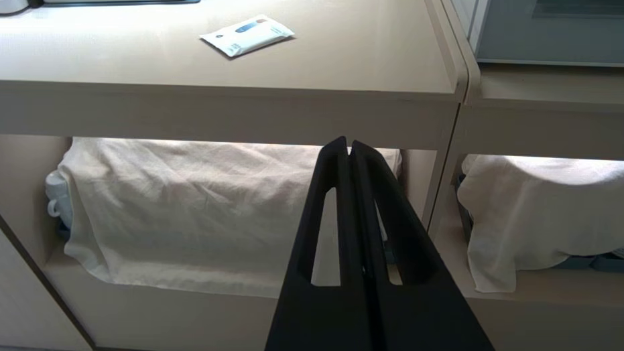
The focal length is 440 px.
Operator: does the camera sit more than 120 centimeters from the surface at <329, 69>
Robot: Nope.
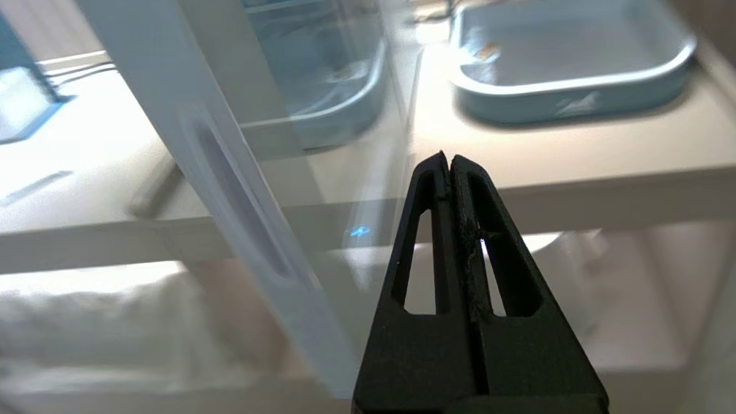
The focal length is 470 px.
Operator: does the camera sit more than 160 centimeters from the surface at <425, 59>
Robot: Nope.
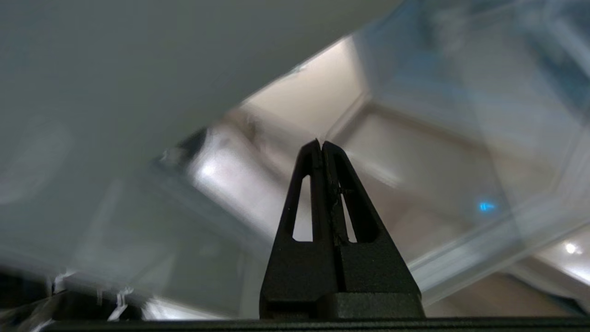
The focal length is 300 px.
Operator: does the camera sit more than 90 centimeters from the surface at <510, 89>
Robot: Nope.
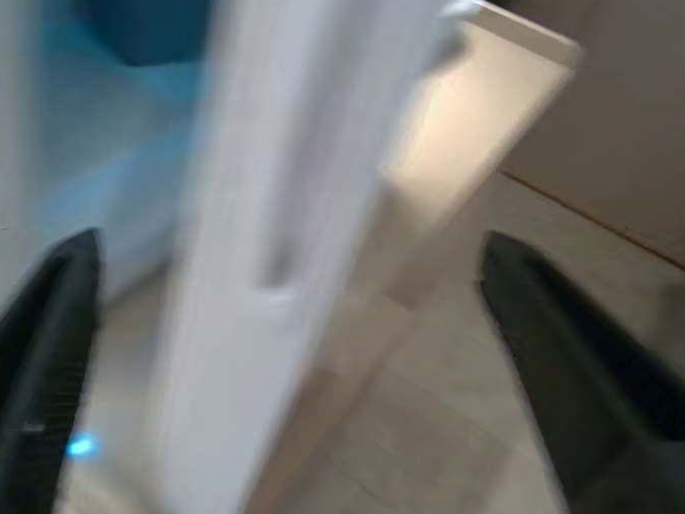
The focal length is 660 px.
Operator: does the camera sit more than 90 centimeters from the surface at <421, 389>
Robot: Yep.
